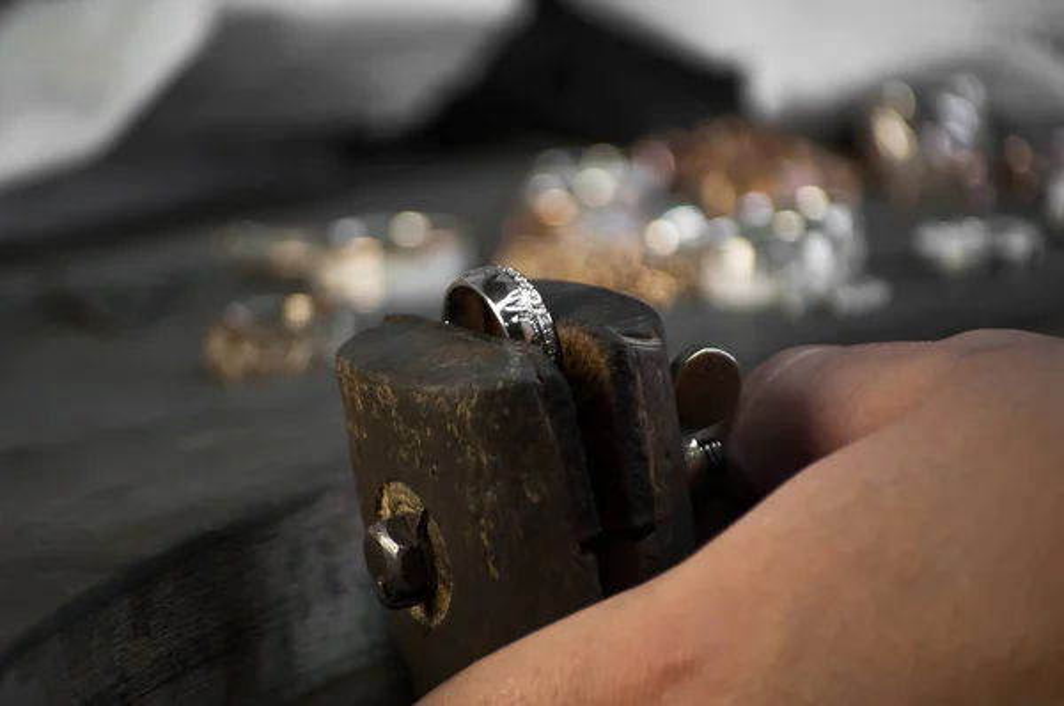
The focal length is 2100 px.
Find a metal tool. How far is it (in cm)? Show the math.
Position in the image: (529, 460)
Edge pixels: (369, 559), (720, 350)
Apparent size = sqrt((720 - 369)**2 + (559 - 350)**2) = 409 px
Physical size ~ 6.6 cm
Depth = focal length * physical size / apparent size = 2100 * 6.6 / 409 = 33.9 cm
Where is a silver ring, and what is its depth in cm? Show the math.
Position in the image: (500, 307)
Edge pixels: (451, 284), (555, 332)
Apparent size = sqrt((555 - 451)**2 + (332 - 284)**2) = 115 px
Physical size ~ 1.9 cm
Depth = focal length * physical size / apparent size = 2100 * 1.9 / 115 = 34.7 cm
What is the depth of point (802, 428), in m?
0.360
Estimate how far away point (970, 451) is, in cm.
31.2
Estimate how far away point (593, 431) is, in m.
0.336
